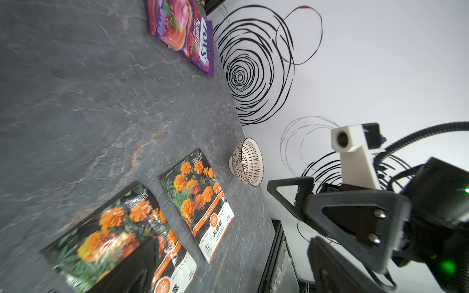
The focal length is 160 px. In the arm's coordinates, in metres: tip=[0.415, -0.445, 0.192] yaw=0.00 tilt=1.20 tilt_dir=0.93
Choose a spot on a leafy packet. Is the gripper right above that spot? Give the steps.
Leafy packet: at (179, 26)
Going straight down, the gripper lands at: (102, 229)
Gap right in the picture ≈ 0.032 m
Gap up in the picture ≈ 0.334 m
Picture right, in the arm's axes = (cos(yaw), sin(yaw)) = (cos(0.00), sin(0.00)) = (1.000, 0.000)
Picture up, in the arm's axes = (-sin(yaw), cos(yaw)) = (0.000, 1.000)
Move = gap right * picture right + gap up * picture up = 0.032 * (1.000, 0.000) + 0.334 * (0.000, 1.000) = (0.032, 0.334) m
New position = tip + move = (0.415, -0.445) + (0.032, 0.334) = (0.447, -0.111) m
Length of the move = sqrt(0.032^2 + 0.334^2) = 0.336 m
Lined up (within 0.02 m)? 0.336 >= 0.02, so no
